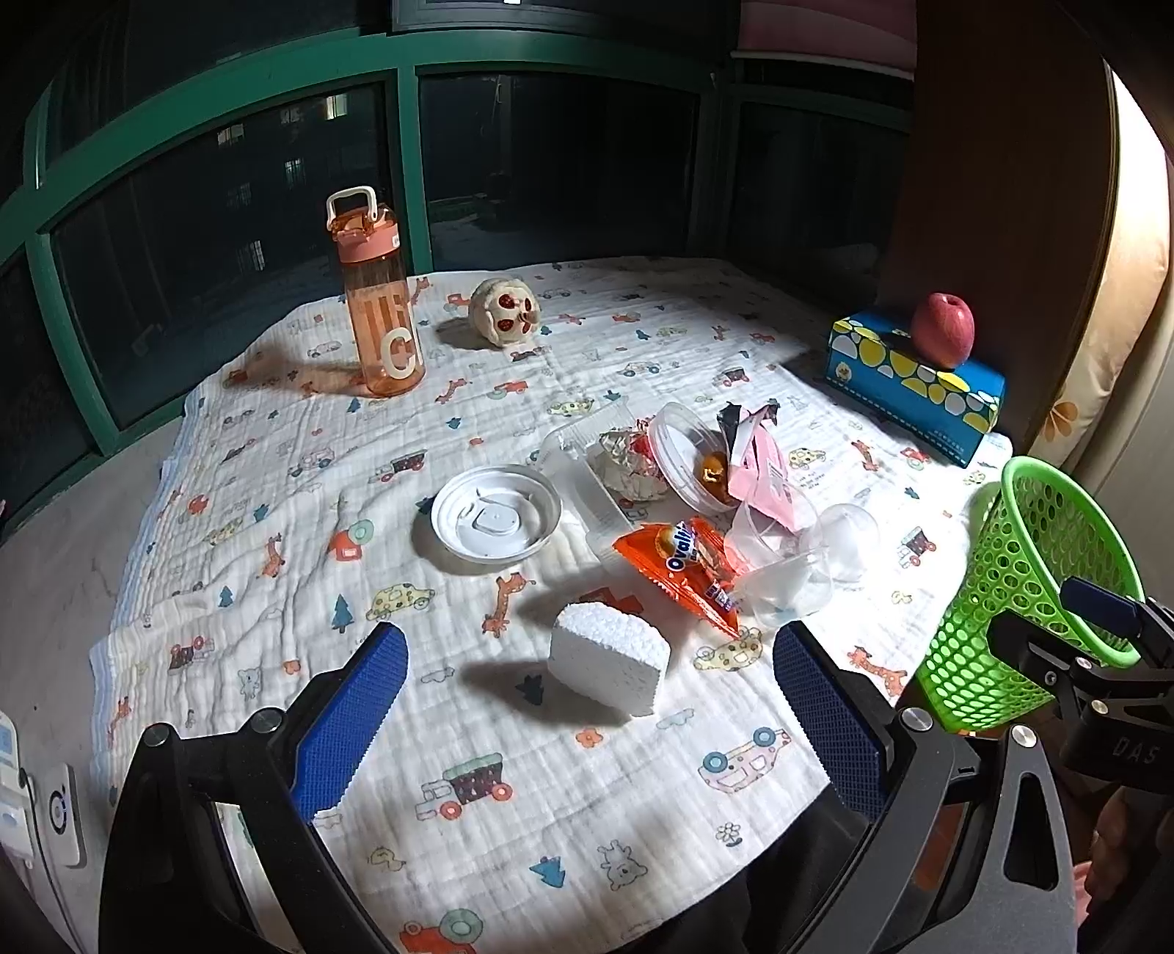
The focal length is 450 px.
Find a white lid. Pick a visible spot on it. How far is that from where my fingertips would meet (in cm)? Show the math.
Where the fingertips would meet: at (585, 617), depth ≈ 13.1 cm
White lid: at (491, 514), depth ≈ 33.6 cm
Forward = object depth − fingertip depth = 33.6 − 13.1 = 20.5 cm
Right of the fingertips ≈ -7.1 cm
Down from the fingertips ≈ -2.3 cm
Straight-line distance = √(forward² + right² + down²) = √(20.5² + (-7.1)² + (-2.3)²) = 21.8 cm
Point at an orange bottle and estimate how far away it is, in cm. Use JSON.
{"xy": [365, 233], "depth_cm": 33.5}
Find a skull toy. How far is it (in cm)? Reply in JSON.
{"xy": [503, 310], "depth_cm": 50.2}
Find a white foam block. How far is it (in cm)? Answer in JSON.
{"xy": [605, 654], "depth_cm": 20.2}
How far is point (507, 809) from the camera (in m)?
0.19
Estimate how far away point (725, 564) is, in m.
0.28
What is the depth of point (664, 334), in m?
0.58
